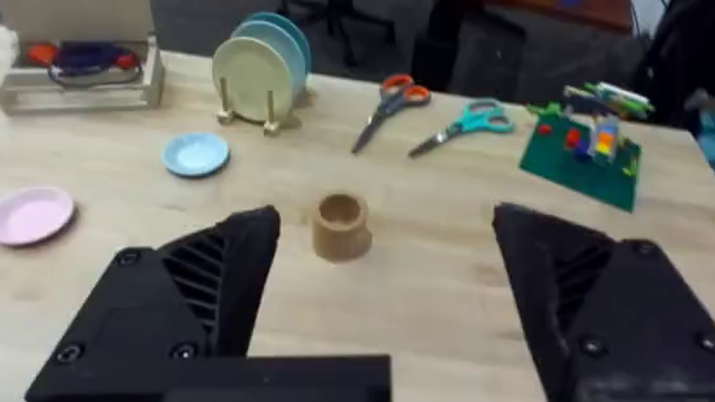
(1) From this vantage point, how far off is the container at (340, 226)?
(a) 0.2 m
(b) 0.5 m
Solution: (b)
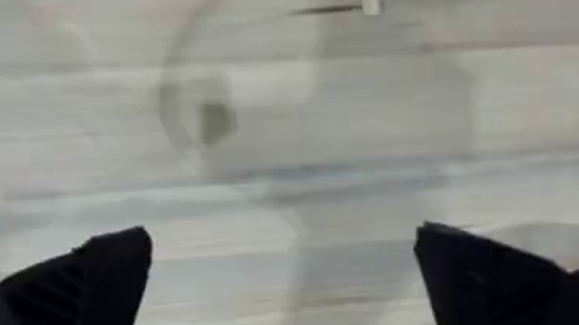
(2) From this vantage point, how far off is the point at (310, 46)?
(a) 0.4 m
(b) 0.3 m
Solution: (a)
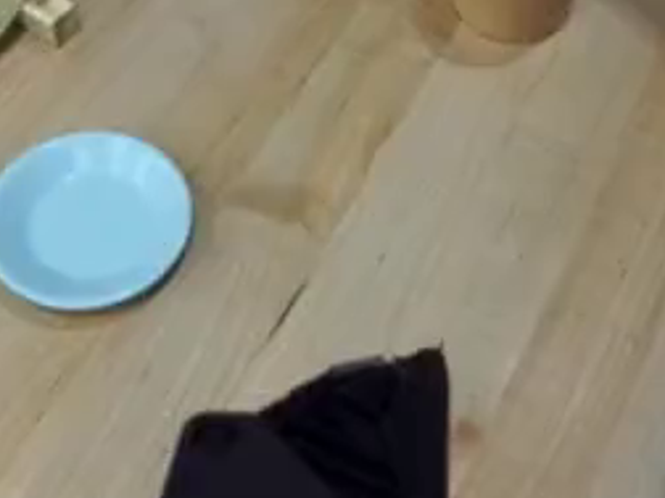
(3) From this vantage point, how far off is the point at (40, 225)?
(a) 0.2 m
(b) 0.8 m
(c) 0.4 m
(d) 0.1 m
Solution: (c)
